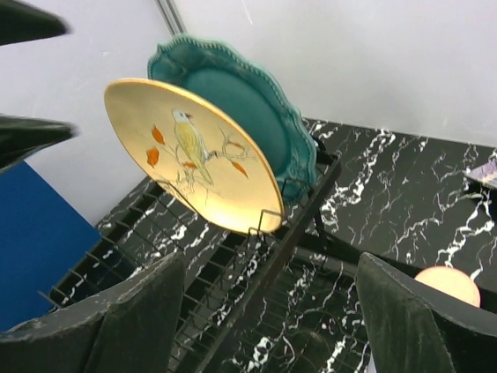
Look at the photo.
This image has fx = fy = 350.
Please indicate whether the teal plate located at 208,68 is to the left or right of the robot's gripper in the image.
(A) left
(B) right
A
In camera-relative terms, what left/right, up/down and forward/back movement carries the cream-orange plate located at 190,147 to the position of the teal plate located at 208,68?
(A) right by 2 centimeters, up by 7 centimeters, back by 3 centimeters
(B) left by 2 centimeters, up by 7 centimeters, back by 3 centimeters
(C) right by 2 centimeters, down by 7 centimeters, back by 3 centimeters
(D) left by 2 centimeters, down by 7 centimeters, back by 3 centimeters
A
